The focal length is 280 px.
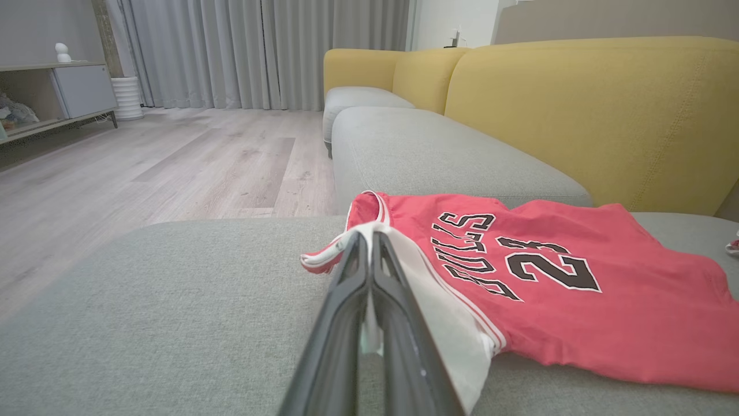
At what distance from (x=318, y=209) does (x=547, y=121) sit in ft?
2.832

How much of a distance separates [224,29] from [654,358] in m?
3.836

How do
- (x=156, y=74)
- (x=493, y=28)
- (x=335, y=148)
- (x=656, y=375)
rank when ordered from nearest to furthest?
(x=656, y=375), (x=335, y=148), (x=493, y=28), (x=156, y=74)

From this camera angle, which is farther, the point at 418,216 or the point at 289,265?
the point at 418,216

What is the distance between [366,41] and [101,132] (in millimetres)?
2682

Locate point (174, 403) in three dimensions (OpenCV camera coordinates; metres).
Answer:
(-0.118, 0.111, 0.165)

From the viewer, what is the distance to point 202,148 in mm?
1851

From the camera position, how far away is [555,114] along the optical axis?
2.608 feet

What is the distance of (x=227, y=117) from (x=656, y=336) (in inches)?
128.27

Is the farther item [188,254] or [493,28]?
[493,28]

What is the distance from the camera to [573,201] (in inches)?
24.18

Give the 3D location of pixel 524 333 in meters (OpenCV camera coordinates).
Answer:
(0.107, 0.078, 0.191)

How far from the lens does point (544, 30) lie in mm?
1214

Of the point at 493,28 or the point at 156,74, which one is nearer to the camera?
the point at 493,28

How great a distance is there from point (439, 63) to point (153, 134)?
210.9cm

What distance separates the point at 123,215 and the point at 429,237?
4.154ft

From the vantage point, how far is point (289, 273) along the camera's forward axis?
0.272m

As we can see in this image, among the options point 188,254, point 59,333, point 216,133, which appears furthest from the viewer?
point 216,133

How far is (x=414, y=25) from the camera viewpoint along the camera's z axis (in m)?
2.912

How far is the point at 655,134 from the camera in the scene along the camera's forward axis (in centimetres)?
55.2

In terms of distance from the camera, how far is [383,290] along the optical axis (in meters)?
0.077

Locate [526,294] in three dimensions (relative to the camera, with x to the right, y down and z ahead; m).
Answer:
(0.139, 0.066, 0.245)

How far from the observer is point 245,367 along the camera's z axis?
0.186m
